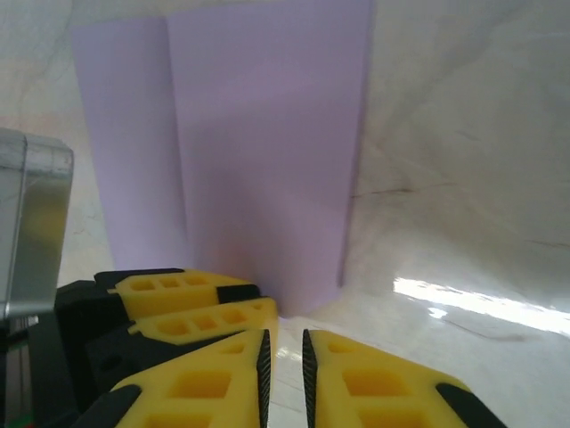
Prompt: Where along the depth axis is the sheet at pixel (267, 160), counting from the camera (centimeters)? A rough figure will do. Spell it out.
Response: Fourteen centimetres.

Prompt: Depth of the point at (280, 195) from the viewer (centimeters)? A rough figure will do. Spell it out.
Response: Fourteen centimetres.

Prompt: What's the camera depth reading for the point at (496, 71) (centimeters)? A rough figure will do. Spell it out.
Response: Nine centimetres.

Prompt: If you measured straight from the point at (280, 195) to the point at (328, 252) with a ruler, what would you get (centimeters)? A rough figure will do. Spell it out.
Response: Three centimetres.

